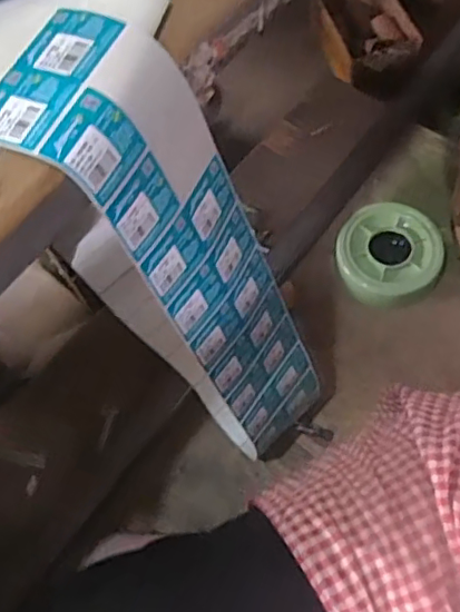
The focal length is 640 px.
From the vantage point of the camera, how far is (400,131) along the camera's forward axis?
1082mm

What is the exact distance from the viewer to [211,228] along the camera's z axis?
492 mm

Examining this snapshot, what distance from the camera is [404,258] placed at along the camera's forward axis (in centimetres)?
94.6

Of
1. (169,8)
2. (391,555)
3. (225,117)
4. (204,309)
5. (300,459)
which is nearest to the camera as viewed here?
(391,555)

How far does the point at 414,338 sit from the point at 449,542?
589 mm

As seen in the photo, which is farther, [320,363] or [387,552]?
[320,363]

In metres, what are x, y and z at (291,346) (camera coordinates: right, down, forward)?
(0.066, 0.043, 0.692)

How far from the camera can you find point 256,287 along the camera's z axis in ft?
1.92

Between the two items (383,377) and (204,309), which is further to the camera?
(383,377)

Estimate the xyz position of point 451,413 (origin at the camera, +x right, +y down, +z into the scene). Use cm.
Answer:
(15.6, 7.5, 45.6)

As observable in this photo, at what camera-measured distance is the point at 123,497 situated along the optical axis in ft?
2.84

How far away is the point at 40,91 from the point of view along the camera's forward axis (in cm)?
38.0

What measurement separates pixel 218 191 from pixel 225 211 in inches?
0.77

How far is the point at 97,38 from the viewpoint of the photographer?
396 millimetres

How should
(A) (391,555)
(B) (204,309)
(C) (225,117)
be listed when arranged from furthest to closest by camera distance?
(C) (225,117), (B) (204,309), (A) (391,555)

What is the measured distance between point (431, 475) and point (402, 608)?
81 millimetres

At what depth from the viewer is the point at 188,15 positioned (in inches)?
17.03

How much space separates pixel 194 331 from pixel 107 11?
0.25m

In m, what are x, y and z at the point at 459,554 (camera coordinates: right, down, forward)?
(0.138, 0.149, 0.396)

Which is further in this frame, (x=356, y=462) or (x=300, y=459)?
(x=300, y=459)

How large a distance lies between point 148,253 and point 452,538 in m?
0.26

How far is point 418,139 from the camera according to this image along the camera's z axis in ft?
3.51

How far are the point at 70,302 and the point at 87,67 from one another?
66.0 cm
